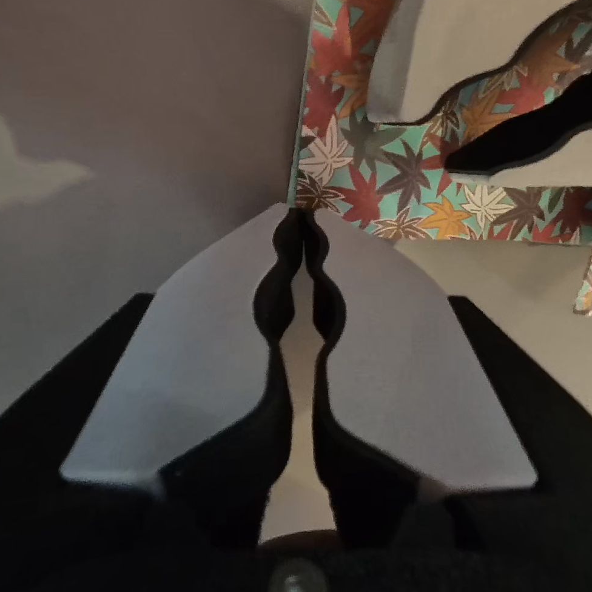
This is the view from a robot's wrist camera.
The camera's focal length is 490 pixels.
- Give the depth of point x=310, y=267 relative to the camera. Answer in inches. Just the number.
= 4.9
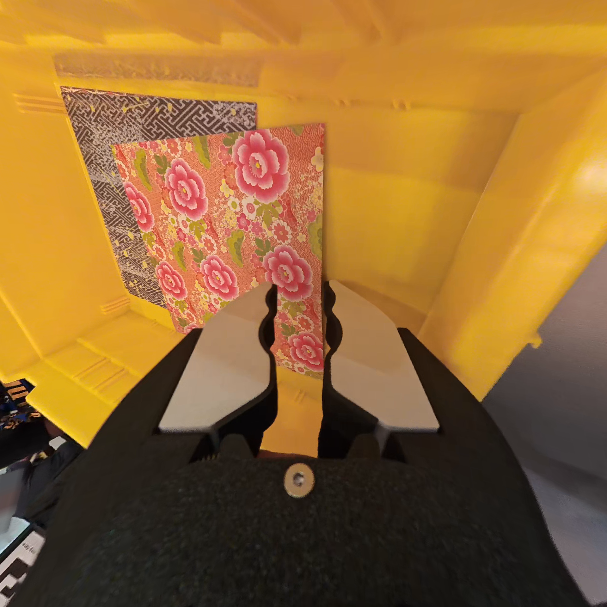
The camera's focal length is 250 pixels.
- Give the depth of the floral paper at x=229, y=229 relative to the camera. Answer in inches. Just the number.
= 6.1
